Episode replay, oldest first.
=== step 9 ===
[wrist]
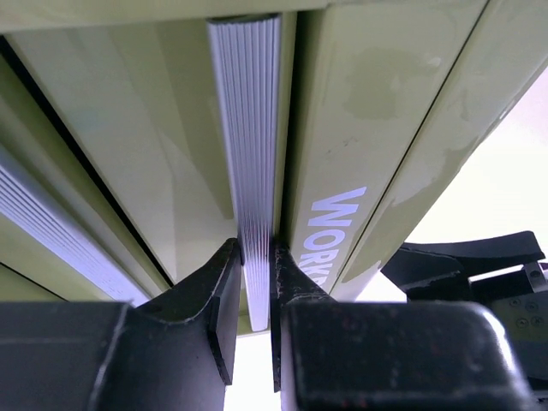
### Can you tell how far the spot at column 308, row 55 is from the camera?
6.8 cm from the camera.

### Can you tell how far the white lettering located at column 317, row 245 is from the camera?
It's roughly 14.2 cm from the lens.

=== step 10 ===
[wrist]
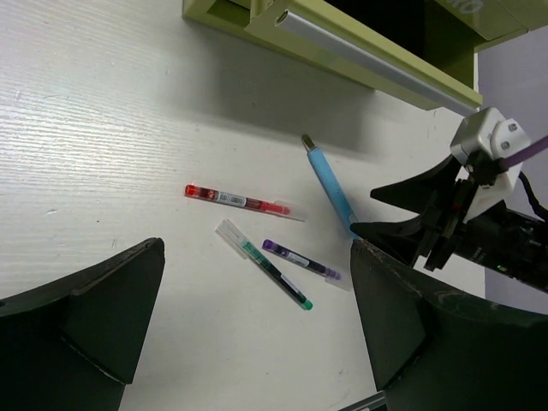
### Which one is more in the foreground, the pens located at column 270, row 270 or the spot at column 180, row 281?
Looks like the spot at column 180, row 281.

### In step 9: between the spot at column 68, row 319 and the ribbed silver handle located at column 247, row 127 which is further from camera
The ribbed silver handle located at column 247, row 127 is the farther one.

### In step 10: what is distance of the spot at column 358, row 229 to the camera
The spot at column 358, row 229 sits about 36.5 cm away.

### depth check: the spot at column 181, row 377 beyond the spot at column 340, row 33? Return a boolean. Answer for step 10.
true

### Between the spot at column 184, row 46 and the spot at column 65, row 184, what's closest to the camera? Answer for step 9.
The closer one is the spot at column 184, row 46.

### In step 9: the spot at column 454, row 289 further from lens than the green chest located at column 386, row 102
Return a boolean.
true

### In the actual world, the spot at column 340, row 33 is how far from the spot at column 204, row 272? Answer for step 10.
Around 21.9 cm.

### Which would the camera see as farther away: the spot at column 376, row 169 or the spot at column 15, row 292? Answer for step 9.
Probably the spot at column 15, row 292.

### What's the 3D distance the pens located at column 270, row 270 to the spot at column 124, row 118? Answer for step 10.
Roughly 19.1 cm.

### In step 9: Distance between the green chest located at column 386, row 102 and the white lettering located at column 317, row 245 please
Best guess: 7.5 cm.

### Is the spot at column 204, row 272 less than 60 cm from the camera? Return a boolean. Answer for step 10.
true

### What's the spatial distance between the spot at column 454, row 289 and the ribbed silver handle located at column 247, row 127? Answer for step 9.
About 23.8 cm, straight-line.

